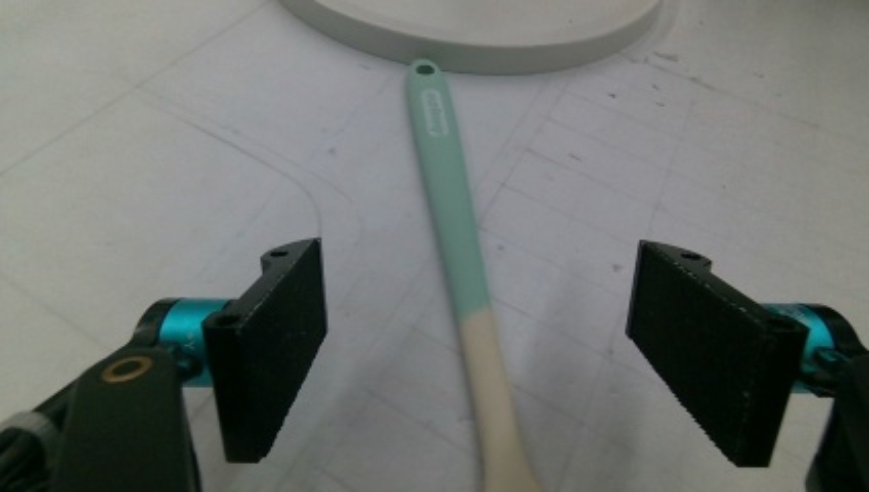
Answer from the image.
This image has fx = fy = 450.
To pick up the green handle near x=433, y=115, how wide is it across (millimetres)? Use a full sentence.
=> A gripper closing on the green handle near x=433, y=115 needs an opening of about 12 millimetres.
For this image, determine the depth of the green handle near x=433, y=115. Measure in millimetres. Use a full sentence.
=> The green handle near x=433, y=115 is at a depth of 151 millimetres.
